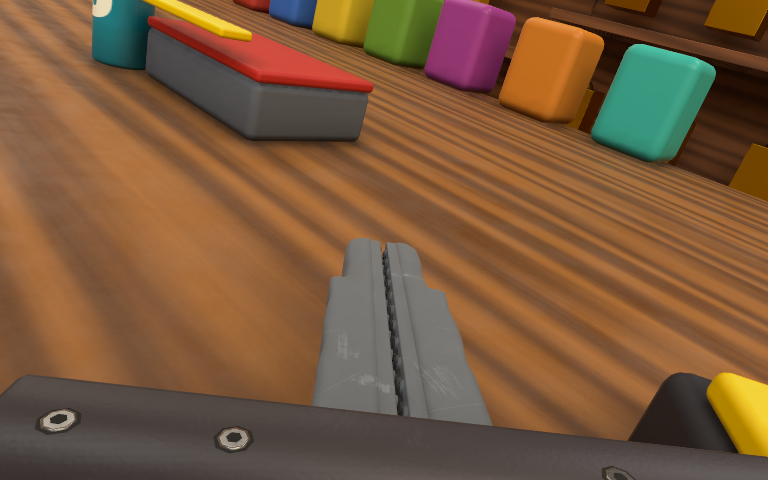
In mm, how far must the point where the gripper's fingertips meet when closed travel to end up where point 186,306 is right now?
85

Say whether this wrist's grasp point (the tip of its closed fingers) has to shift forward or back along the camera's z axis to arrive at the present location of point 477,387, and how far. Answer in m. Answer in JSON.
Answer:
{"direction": "back", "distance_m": 0.081}

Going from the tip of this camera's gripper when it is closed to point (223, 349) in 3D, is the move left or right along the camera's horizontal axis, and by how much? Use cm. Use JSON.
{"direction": "left", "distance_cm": 5.8}

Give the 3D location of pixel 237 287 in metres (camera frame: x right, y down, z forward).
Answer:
(-0.066, 0.021, 0.236)

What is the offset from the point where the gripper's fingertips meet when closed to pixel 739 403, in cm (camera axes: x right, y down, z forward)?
(10.4, 3.5, -3.5)

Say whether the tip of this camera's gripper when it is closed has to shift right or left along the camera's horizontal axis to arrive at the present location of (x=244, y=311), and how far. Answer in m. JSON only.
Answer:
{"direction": "left", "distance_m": 0.057}

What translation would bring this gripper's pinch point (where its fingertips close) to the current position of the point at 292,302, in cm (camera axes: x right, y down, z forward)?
(-3.9, 1.7, 5.2)

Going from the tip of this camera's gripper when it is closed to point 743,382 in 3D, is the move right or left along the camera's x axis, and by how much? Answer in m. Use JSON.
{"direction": "right", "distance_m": 0.111}

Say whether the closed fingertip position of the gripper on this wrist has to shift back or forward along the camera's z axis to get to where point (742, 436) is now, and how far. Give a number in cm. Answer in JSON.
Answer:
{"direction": "back", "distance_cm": 4.2}

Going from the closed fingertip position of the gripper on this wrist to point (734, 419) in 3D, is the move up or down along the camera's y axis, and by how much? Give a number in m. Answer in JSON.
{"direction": "down", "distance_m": 0.039}

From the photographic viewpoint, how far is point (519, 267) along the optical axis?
343mm

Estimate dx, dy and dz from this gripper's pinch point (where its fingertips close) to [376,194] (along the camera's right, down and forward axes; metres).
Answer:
(-0.003, -0.046, 0.213)

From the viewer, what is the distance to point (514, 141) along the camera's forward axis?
763 mm

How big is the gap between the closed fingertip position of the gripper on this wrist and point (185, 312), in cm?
8.3

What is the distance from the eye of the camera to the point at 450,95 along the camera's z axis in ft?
3.421

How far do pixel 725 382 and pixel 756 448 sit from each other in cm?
2.6

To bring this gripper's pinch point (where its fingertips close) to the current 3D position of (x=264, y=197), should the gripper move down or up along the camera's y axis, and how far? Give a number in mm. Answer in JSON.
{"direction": "up", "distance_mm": 39}

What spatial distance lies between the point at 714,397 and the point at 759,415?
17mm

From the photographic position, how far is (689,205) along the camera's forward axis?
67.8cm
